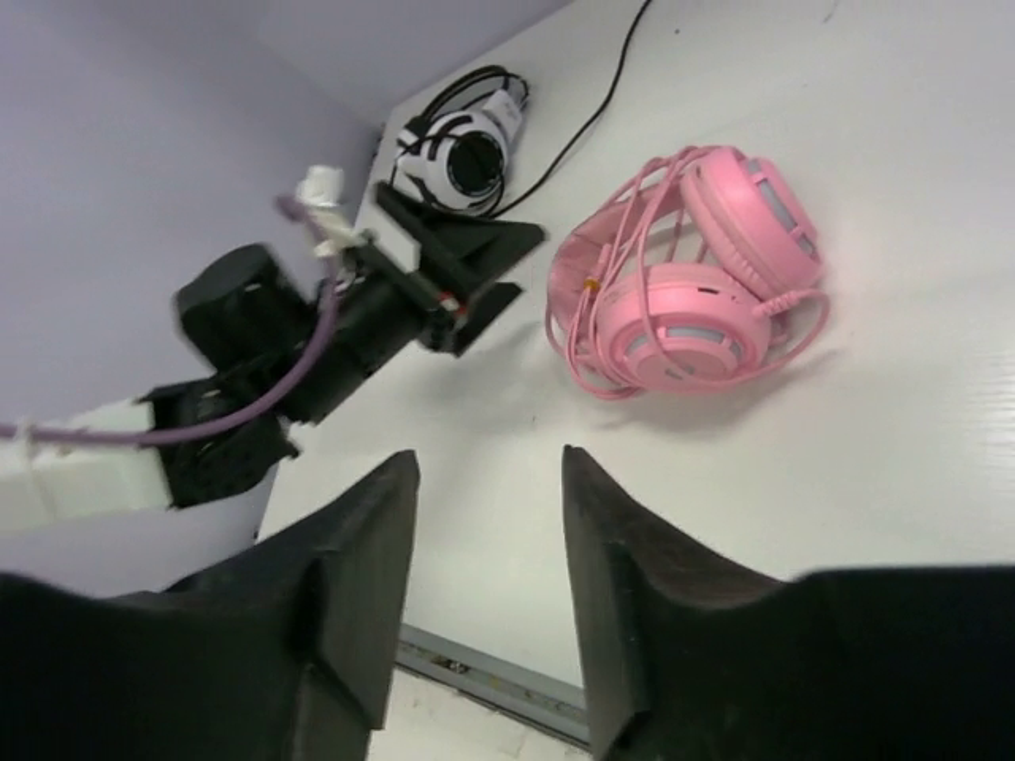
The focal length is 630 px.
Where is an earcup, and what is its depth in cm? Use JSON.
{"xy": [749, 214], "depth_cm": 33.2}
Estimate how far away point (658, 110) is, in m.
0.555
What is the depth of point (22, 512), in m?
0.361
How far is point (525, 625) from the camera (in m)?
0.460
